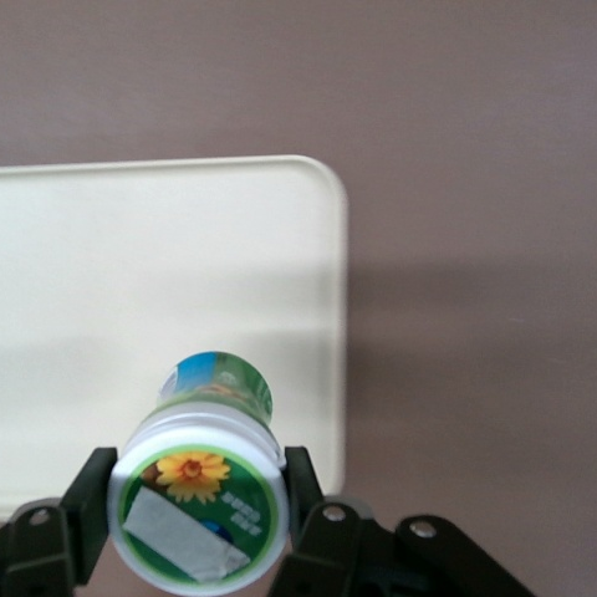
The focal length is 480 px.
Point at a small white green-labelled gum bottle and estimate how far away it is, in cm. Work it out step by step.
Position in the image: (197, 496)
Edges: (112, 473), (280, 473)
Span in the image = 280 − 112 = 168 px
True span ≈ 4.8 cm
Depth = focal length × true span / span in the image = 480 × 4.8 / 168 = 13.7 cm
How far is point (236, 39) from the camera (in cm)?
31.0
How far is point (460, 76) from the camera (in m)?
0.313
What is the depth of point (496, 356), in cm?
35.3
